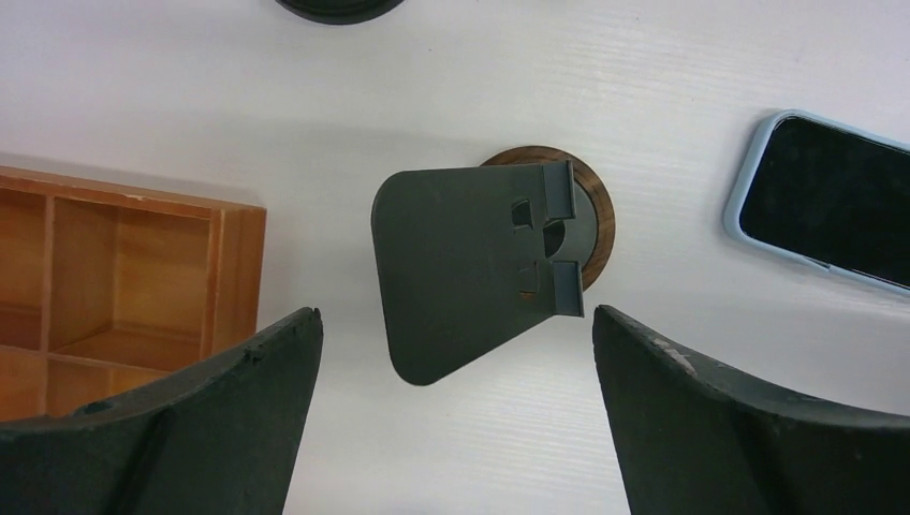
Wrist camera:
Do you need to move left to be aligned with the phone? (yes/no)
no
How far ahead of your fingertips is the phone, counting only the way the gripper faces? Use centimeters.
about 10.3 centimeters
